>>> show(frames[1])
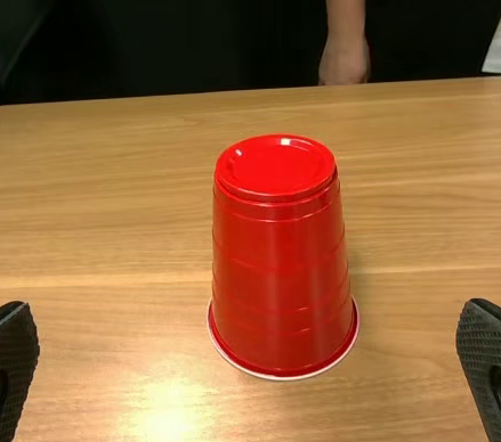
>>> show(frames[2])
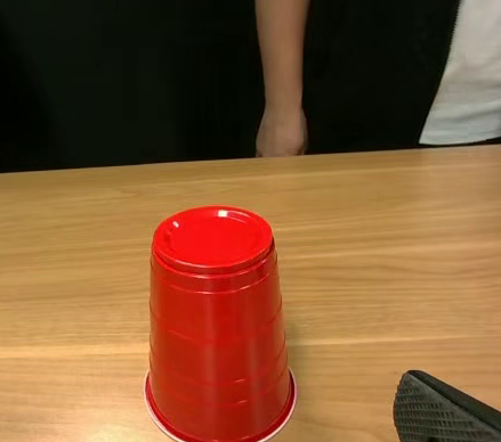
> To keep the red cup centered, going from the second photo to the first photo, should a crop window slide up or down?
up
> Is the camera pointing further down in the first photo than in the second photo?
yes
